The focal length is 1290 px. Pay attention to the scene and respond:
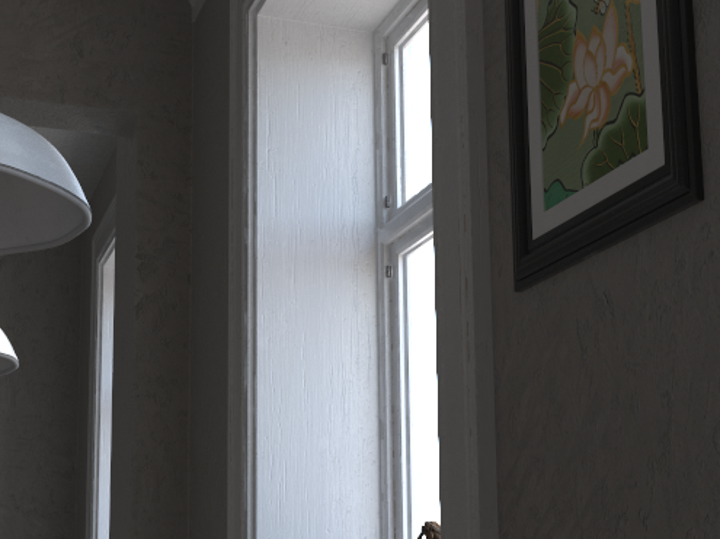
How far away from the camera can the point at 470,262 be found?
220cm

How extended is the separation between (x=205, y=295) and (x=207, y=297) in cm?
2

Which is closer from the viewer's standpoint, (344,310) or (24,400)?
(344,310)

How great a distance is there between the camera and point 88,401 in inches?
277

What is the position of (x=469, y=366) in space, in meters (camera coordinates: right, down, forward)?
(0.19, 0.17, 2.17)

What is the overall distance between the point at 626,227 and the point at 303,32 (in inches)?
92.2

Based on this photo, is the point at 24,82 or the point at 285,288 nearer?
the point at 285,288

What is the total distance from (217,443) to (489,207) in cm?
205

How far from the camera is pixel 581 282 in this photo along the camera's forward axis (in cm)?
189

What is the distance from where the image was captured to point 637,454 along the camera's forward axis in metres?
1.70

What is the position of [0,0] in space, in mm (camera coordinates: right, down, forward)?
(-1239, -924, 4615)

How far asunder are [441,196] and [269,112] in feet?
5.18

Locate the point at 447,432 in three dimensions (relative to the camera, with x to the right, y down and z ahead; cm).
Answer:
(15, 29, 225)

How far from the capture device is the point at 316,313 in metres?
3.74

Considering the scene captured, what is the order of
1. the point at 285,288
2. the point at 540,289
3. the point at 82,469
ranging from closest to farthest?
the point at 540,289
the point at 285,288
the point at 82,469

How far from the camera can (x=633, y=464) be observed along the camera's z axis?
1.71m

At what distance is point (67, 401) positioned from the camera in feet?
24.1

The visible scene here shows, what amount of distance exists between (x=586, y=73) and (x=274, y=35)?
2120 millimetres

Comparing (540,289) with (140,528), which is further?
(140,528)

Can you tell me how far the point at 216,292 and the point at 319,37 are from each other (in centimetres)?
88

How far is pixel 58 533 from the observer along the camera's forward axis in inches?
282

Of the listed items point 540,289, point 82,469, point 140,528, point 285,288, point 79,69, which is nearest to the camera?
point 540,289

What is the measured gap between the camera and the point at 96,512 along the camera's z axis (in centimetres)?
643
